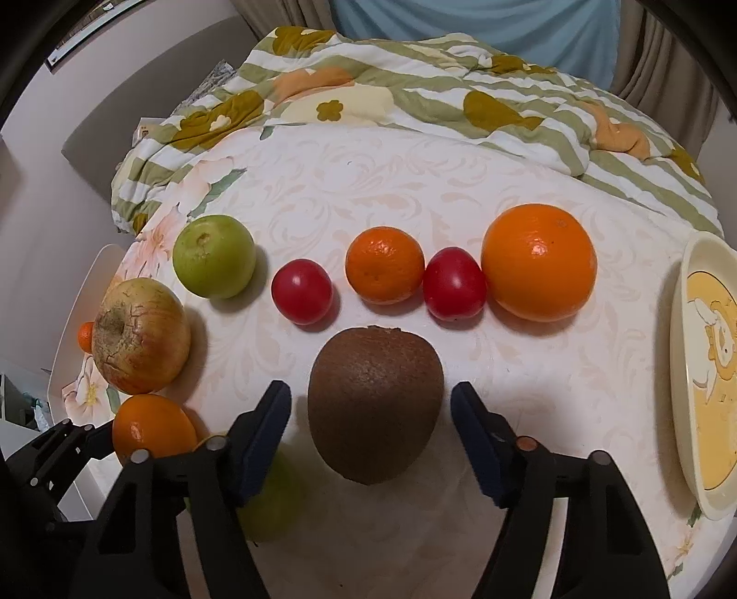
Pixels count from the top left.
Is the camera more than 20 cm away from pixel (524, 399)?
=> Nope
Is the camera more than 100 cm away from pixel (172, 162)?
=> Nope
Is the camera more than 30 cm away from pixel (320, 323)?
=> Nope
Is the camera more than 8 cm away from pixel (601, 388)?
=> Yep
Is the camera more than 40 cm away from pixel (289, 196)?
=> Nope
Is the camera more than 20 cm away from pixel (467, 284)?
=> Nope
